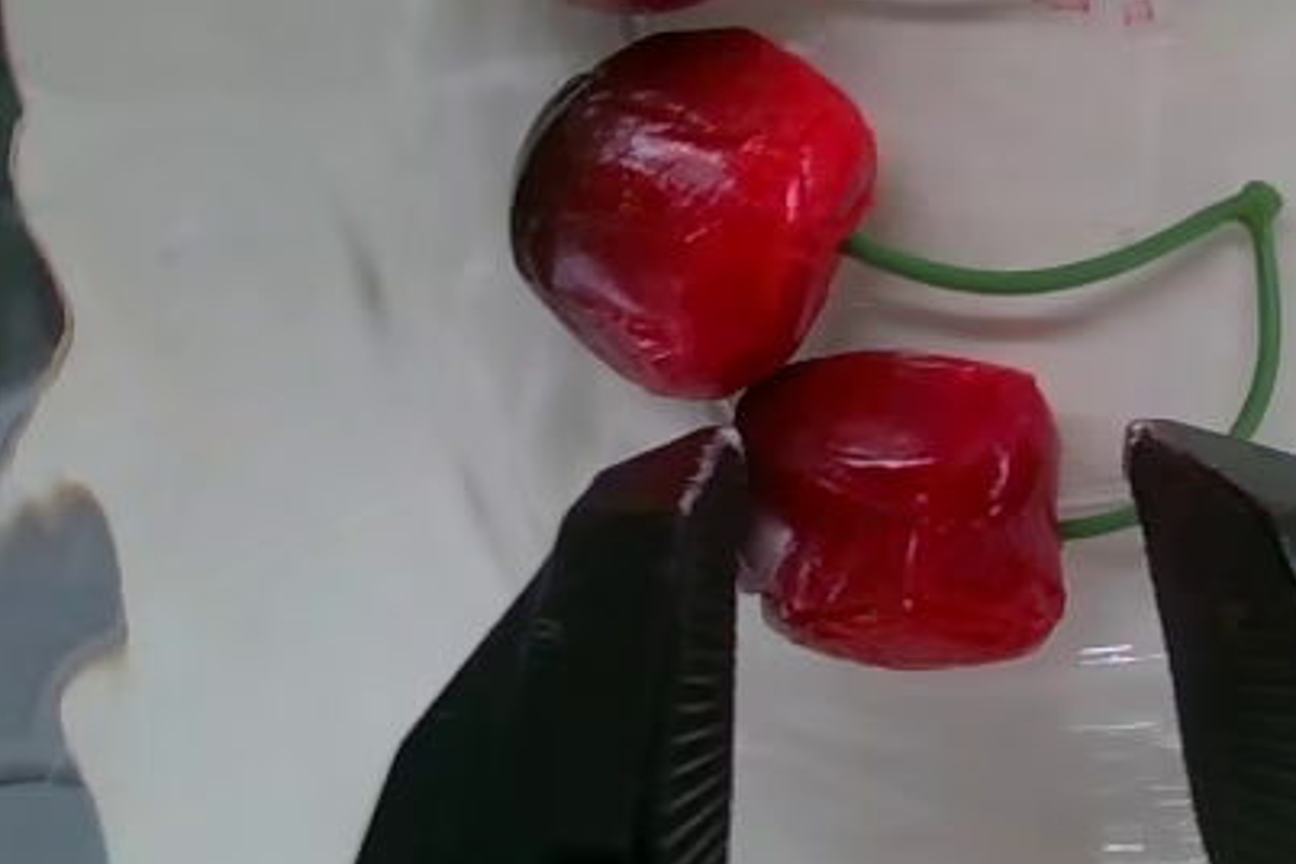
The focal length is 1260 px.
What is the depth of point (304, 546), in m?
0.134
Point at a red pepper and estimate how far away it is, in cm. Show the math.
Position in the image: (901, 472)
Edge pixels: (894, 354), (908, 670)
Size in pixels = √((908 − 894)² + (670 − 354)²) = 316 px
Actual size ≈ 2.7 cm
Depth = focal length × actual size / size in pixels = 1260 × 2.7 / 316 = 10.8 cm
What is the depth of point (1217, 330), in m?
0.117
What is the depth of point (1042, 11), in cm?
11.3
